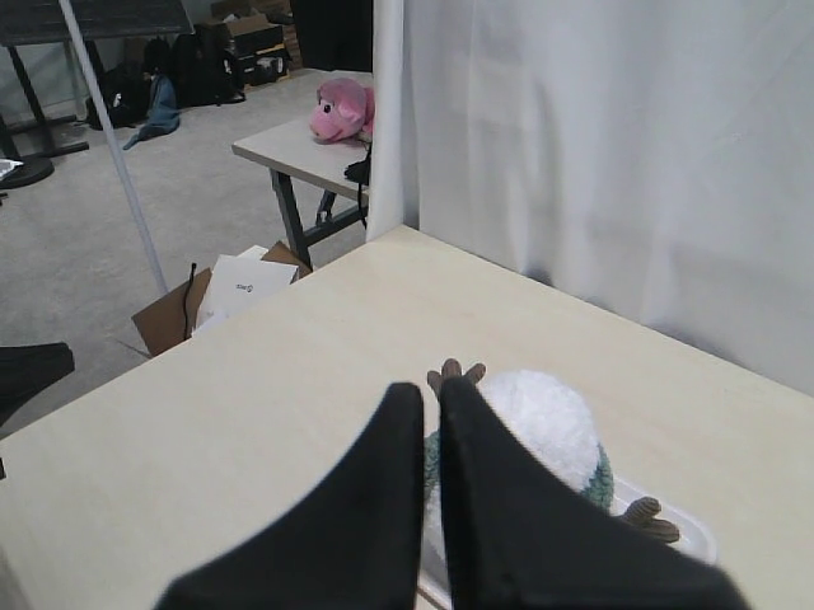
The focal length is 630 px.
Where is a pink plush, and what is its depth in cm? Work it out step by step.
Pixel: (346, 111)
Edges: (342, 78), (342, 139)
Size in pixels = 139 - 78 = 61 px
Physical size ≈ 11.8 cm
Distance from the camera = focal length · physical size / size in pixels = 630 · 11.8 / 61 = 121.9 cm
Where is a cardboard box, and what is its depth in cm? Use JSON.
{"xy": [159, 323], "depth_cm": 139.2}
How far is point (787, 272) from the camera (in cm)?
61.8
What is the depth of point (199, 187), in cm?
278.0
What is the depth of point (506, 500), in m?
0.07
